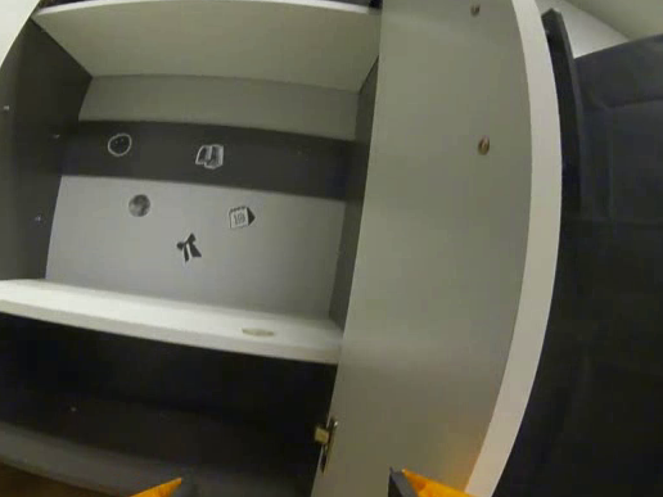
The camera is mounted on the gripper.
Q1. Q: distance between the spot at pixel (318, 72) and the spot at pixel (122, 441), in centimetres? Digits only.
A1. 68.8

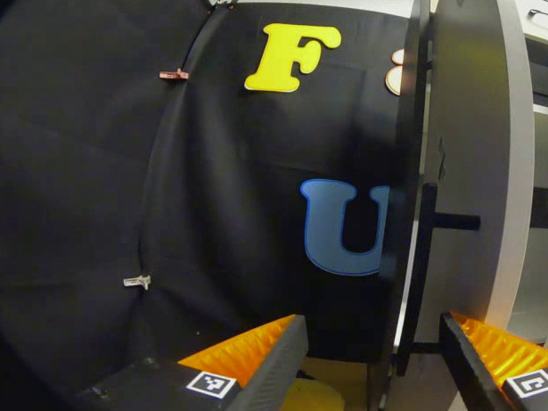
Q2. Q: distance between the spot at pixel (199, 262) and the spot at pixel (547, 120), in centimetres? Digits only.
A2. 101.7

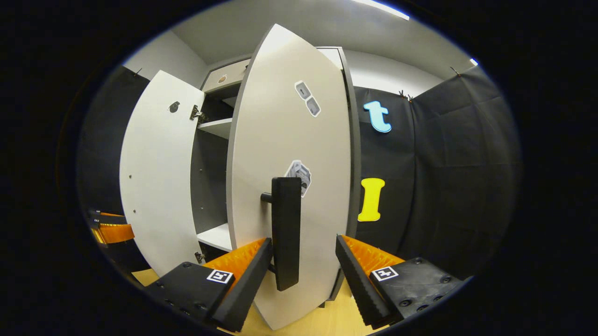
Q3. Q: distance between the spot at pixel (208, 245) and the spot at pixel (349, 177), in centimetres? Digits only.
A3. 58.4

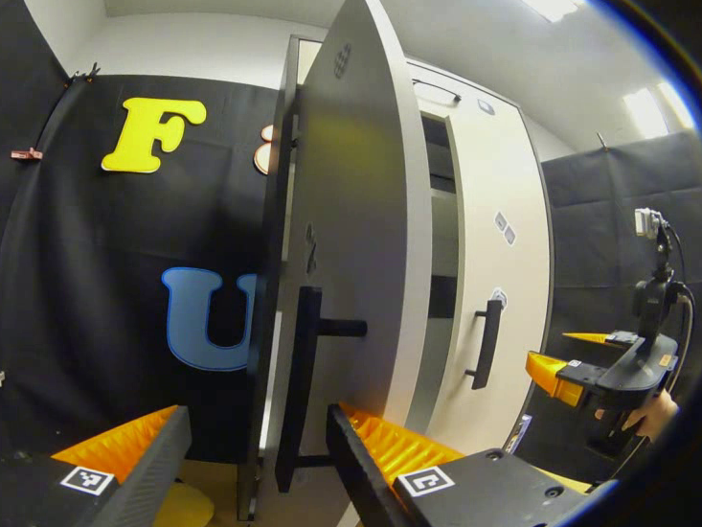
Q4. Q: distance between the spot at pixel (21, 256) and the spot at pixel (71, 148), in centimetres? Digits only.
A4. 40.0

